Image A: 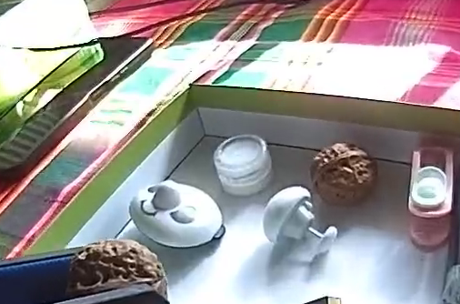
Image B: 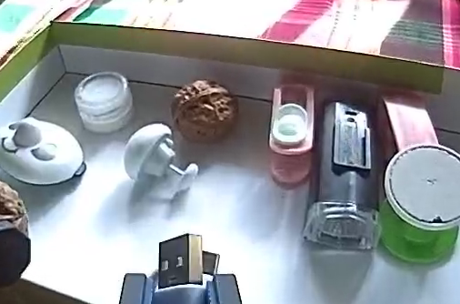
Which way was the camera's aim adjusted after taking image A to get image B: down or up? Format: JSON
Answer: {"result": "down"}
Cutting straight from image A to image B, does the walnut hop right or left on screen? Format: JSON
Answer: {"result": "left"}
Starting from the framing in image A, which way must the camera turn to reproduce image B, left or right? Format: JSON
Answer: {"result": "right"}
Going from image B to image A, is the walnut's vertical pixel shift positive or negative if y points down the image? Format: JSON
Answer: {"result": "positive"}
